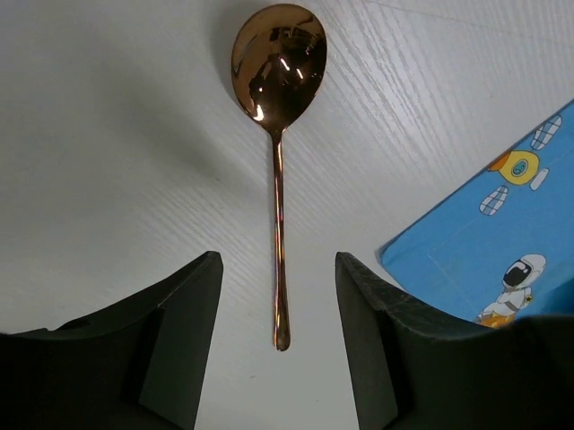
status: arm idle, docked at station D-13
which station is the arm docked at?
the arm is docked at station D-13.

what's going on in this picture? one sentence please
a shiny copper-coloured spoon lies on a pale surface between black gripper fingers, with part of a blue mat off to the right.

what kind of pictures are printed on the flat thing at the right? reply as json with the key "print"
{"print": "space-themed cartoons, including an astronaut"}

What is the depth value of the spot at 489,264?
Estimated at 25.3 cm.

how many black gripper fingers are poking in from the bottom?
two fingers

Depth of the spoon at 279,179 from the viewer?
Looks like 18.1 cm.

distance camera the spot at 381,260
I'd estimate 22.8 cm.

Quick one: how much further out is the placemat at 502,233 than the spot at 91,247?
By about 5.8 cm.

